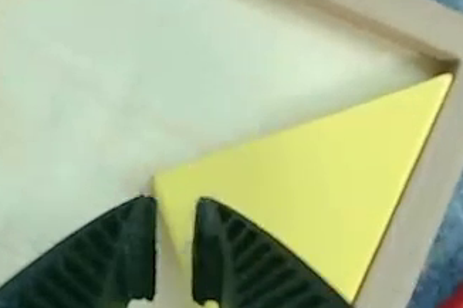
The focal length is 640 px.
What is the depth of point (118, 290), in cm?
10.2
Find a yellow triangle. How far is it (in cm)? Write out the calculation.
Position in the image: (327, 166)
Endpoints: (300, 126), (357, 293)
Size in pixels = sqrt((357 - 300)^2 + (293 - 126)^2) = 176 px
Actual size: about 3.6 cm
Depth = focal length * actual size / size in pixels = 640 * 3.6 / 176 = 13.1 cm
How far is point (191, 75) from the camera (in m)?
0.145
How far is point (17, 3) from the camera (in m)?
0.146
